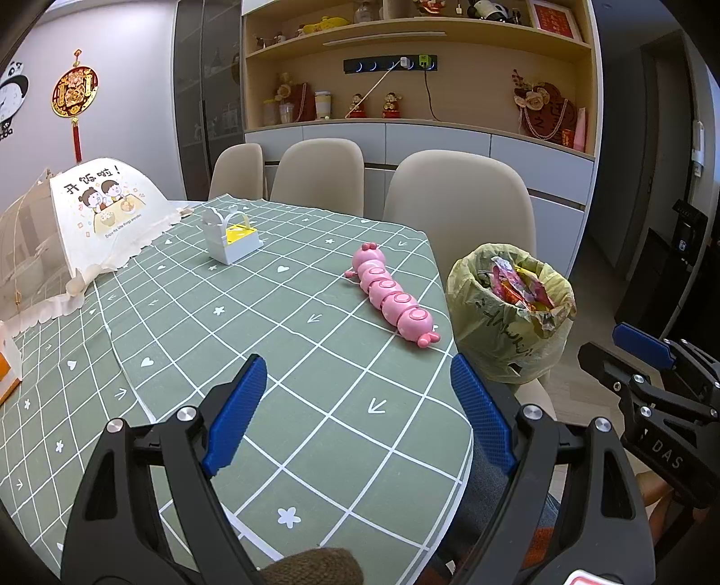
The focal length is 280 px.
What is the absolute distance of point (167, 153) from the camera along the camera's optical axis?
1.540 metres

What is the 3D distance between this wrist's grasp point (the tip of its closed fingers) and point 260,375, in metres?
0.047

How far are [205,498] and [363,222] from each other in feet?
1.531

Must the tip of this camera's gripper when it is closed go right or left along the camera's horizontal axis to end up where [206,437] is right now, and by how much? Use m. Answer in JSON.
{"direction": "left", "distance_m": 0.043}

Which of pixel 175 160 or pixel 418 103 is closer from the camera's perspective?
pixel 418 103

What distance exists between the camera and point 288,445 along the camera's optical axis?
15.5 cm

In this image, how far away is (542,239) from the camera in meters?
0.890

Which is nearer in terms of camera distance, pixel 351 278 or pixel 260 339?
pixel 260 339

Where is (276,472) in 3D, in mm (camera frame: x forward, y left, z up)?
(137, 49, -114)

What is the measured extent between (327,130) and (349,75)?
0.427 m

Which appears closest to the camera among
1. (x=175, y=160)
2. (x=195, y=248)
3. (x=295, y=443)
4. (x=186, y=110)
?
(x=295, y=443)

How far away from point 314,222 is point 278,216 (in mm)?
91

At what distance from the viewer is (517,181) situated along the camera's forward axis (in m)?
0.584

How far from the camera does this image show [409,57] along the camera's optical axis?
0.937 metres

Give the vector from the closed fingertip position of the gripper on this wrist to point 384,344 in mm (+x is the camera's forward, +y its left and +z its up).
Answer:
(103, -24, -14)

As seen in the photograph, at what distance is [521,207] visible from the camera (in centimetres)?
59.1

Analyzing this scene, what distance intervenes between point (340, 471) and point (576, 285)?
7.733 feet

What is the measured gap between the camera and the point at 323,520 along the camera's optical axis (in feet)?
0.372

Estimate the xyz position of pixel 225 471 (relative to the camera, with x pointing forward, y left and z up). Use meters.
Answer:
(0.132, 0.084, -0.117)

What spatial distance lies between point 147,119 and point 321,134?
1.453 metres

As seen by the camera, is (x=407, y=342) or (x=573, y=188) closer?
(x=407, y=342)

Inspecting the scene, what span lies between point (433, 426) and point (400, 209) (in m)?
0.541

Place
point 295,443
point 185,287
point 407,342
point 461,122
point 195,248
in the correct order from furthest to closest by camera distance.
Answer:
point 461,122 → point 195,248 → point 185,287 → point 407,342 → point 295,443

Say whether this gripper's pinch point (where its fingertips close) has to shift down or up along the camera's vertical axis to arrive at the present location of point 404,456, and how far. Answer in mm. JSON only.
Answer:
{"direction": "down", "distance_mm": 71}

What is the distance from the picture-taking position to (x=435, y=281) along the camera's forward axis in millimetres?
316

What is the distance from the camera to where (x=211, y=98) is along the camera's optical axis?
1.250 m

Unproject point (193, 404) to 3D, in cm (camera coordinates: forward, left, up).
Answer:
(17.1, 12.5, -8.9)
